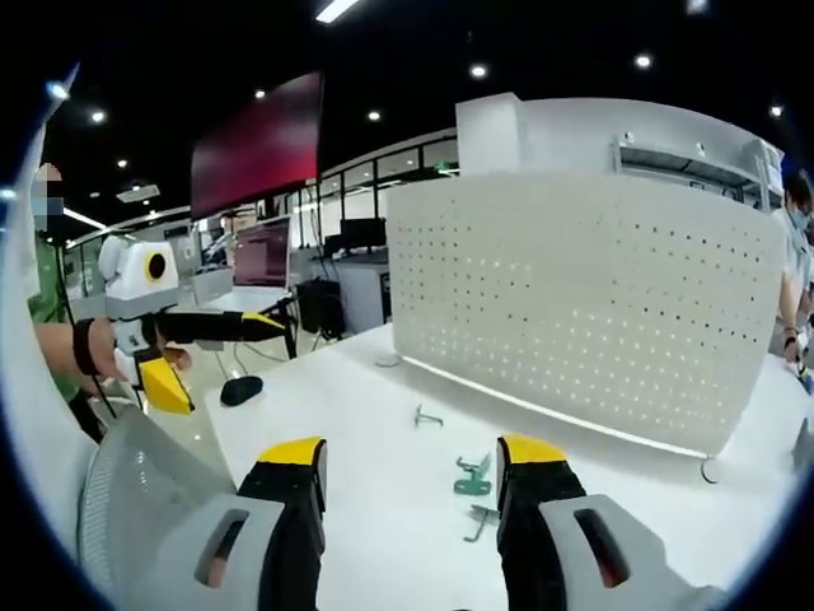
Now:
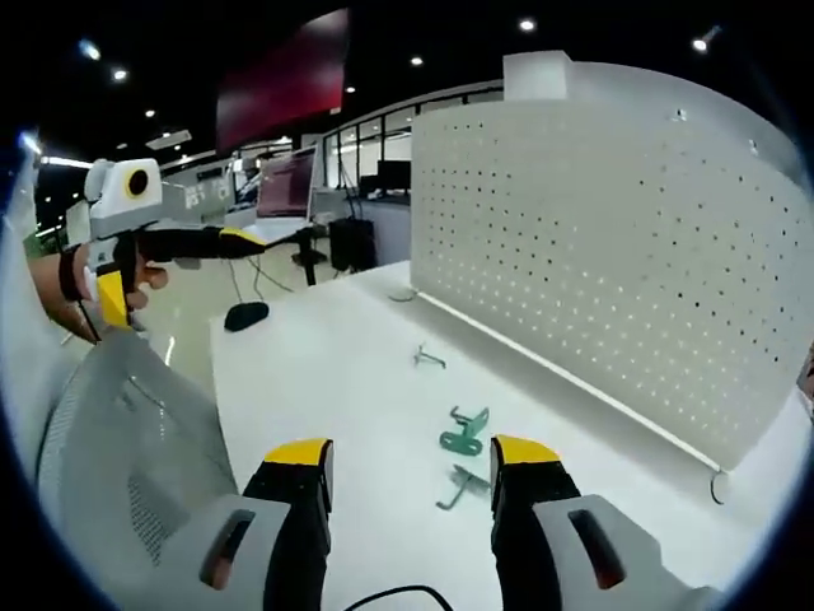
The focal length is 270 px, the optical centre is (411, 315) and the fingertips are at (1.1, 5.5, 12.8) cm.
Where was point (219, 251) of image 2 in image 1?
[241, 334]
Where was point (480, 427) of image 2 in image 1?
[485, 469]
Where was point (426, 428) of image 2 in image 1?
[435, 479]
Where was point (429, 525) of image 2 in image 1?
[452, 556]
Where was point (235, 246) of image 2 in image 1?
[257, 329]
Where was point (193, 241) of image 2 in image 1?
[214, 324]
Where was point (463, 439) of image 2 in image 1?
[474, 483]
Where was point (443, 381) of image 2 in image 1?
[443, 437]
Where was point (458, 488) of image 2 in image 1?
[479, 523]
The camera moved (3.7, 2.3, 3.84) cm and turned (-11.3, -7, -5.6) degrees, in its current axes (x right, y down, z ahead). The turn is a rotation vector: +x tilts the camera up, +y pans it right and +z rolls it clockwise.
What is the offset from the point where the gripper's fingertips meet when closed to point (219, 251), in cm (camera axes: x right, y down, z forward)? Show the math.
In image 1: (241, 334)
Lens distortion: too large to triangulate
Depth by eye ≈ 19.2 cm
Right of the camera ≈ -17.2 cm
Down from the camera ≈ -5.7 cm
From the fingertips = (right, down, depth) − fingertips = (-17.2, -5.7, 19.2) − (1.1, 5.5, 12.8) = (-18.3, -11.2, 6.4) cm
Between the fingers? no
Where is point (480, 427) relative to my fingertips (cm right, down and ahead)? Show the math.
In image 1: (485, 469)
Lens distortion: too large to triangulate
Depth by eye ≈ 26.8 cm
Right of the camera ≈ 7.5 cm
Down from the camera ≈ 12.2 cm
From the fingertips = (right, down, depth) − fingertips = (7.5, 12.2, 26.8) − (1.1, 5.5, 12.8) = (6.4, 6.7, 14.0) cm
Between the fingers? no
